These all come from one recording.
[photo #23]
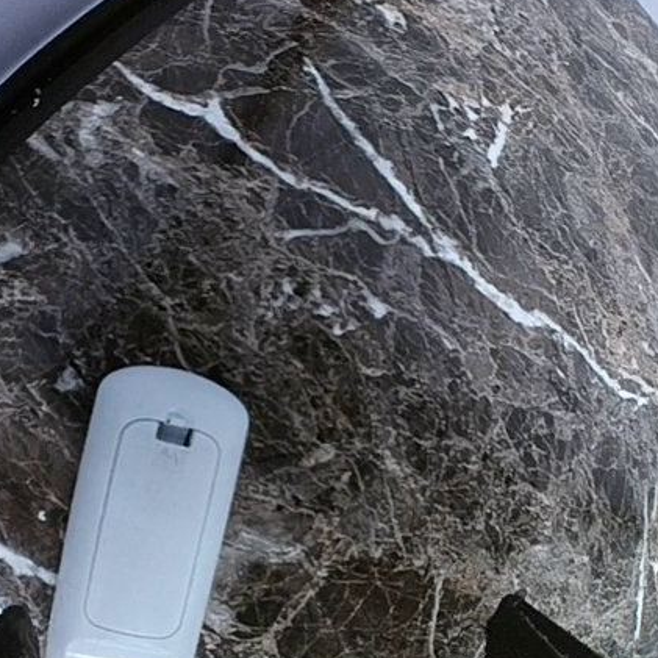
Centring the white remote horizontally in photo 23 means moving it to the right.
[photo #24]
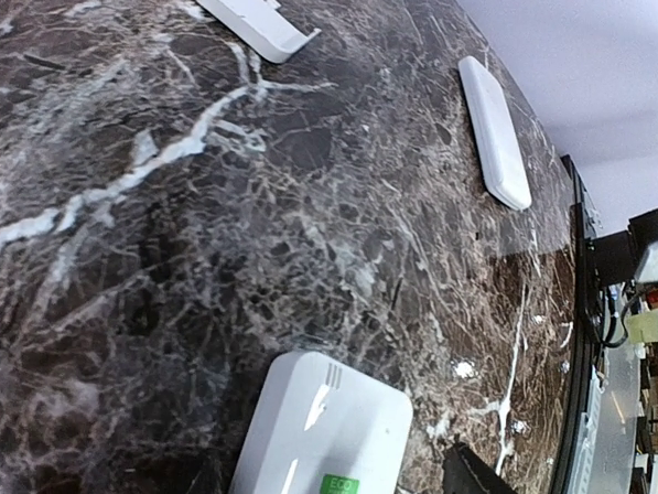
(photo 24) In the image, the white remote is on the right.
